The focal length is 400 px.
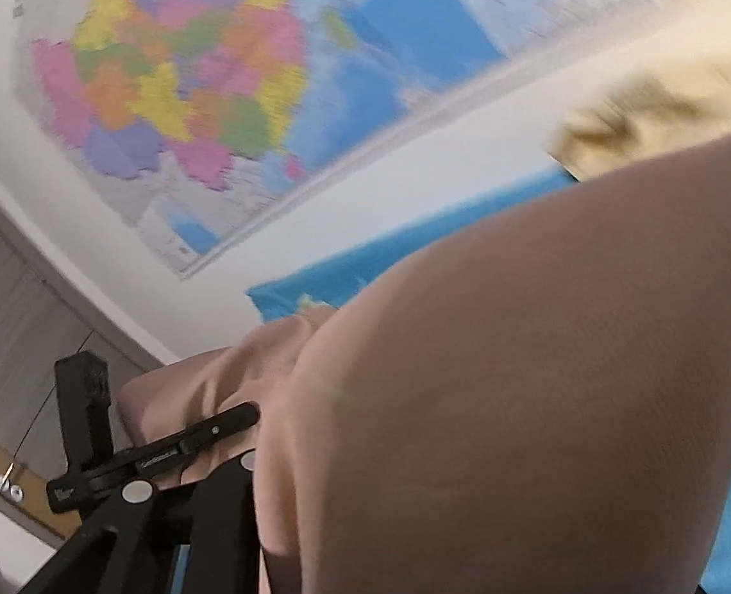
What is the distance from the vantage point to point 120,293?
113.8cm

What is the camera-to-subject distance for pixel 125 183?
2.070 feet

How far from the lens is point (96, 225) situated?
2.740ft

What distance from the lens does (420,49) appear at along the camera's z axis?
0.962ft

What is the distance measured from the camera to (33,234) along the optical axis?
43.49 inches

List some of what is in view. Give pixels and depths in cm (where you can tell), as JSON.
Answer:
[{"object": "large coloured map", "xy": [204, 86], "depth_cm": 40.2}, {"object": "pink garment", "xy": [518, 387]}]

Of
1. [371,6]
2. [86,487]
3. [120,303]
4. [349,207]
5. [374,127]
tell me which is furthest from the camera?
[120,303]

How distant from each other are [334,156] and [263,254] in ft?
0.85

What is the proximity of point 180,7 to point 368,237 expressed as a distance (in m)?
0.38

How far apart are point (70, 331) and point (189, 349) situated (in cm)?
51.4

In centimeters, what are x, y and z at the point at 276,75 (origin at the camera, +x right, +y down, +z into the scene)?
(-9.3, -23.3, 36.3)

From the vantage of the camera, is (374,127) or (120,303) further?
(120,303)

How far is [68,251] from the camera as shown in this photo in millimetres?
1116

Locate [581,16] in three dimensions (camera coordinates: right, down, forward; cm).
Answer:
(16.7, -21.2, 21.2)

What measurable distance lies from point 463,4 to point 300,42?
163 millimetres

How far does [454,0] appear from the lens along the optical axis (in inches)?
9.64

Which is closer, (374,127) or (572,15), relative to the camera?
(572,15)

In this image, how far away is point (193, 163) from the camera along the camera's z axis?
0.52m
